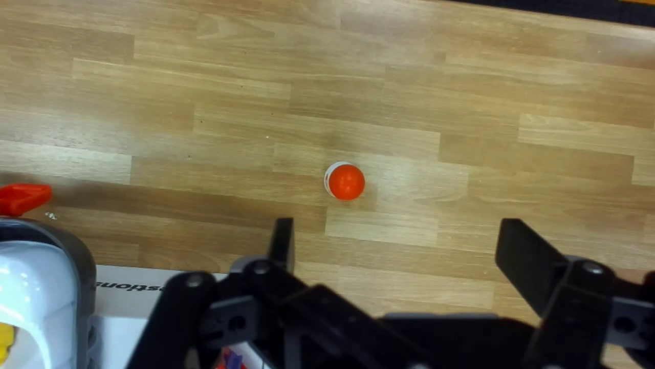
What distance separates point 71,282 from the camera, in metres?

0.207 m.

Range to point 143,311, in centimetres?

26.2 cm.

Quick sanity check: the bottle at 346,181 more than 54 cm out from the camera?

Nope.

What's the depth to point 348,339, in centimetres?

8.0 cm.

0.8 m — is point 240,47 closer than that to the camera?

Yep.

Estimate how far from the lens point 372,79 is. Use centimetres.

34.6 cm.

